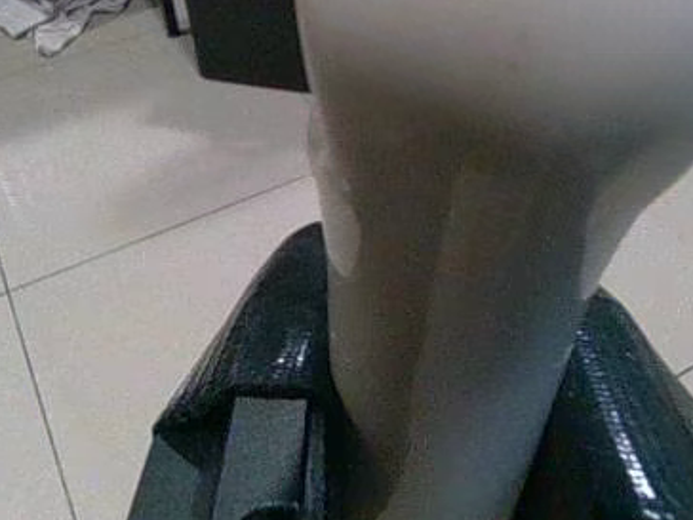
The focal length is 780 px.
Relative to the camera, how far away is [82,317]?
966mm

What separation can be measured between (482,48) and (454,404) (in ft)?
0.09

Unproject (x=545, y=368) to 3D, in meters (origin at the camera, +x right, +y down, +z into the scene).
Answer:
(0.015, 0.008, 0.060)

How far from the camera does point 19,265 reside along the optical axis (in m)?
1.03

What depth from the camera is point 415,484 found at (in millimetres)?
67

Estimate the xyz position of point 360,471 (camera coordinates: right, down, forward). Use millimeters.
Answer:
(1, 19, 70)

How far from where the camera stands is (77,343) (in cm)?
94.1

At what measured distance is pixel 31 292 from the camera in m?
0.99

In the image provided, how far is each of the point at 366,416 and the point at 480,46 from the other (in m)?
0.03

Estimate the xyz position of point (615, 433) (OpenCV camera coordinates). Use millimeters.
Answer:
(22, 14, 64)

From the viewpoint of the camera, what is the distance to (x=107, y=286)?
99.6 centimetres

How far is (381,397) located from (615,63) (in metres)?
0.03

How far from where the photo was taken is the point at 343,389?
0.07m

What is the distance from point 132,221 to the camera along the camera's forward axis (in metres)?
1.07

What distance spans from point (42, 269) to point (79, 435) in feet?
0.85

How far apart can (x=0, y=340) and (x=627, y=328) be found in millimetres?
987

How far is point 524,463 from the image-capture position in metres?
0.07
